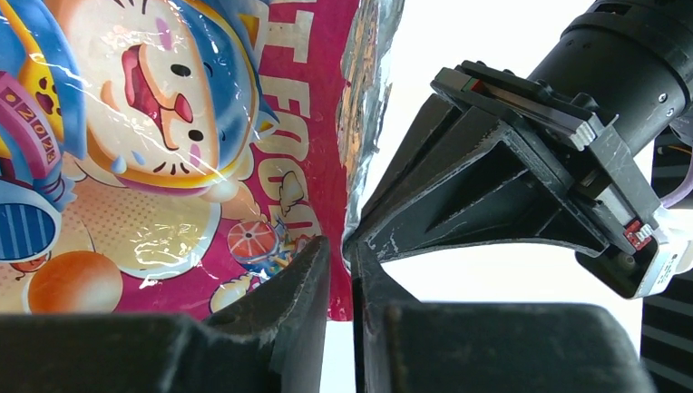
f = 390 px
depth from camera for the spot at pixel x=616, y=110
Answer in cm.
The spot at pixel x=616, y=110 lies at roughly 15 centimetres from the camera.

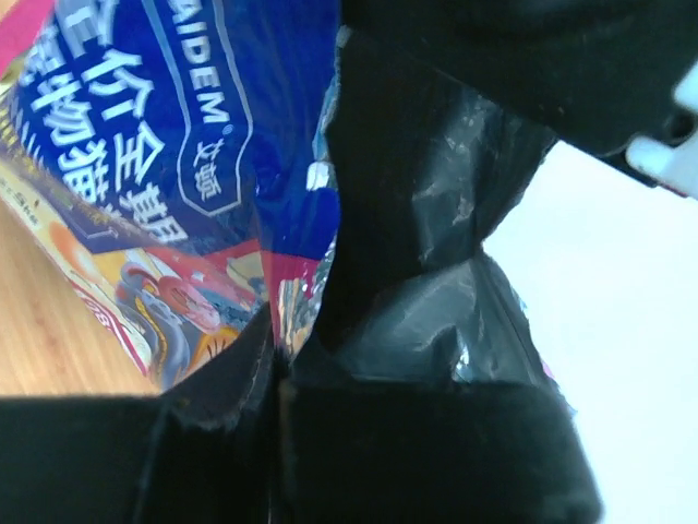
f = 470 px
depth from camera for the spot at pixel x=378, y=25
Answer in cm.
The spot at pixel x=378, y=25 lies at roughly 10 centimetres from the camera.

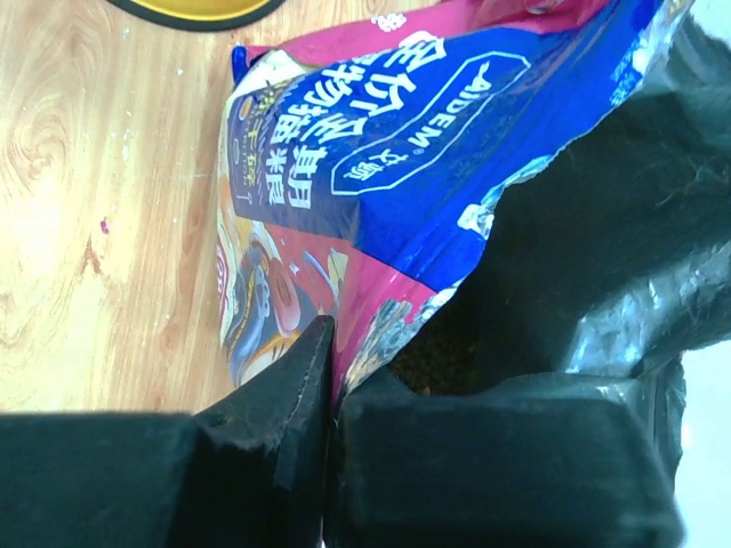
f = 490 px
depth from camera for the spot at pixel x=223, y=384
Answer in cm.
The spot at pixel x=223, y=384 lies at roughly 37 centimetres from the camera.

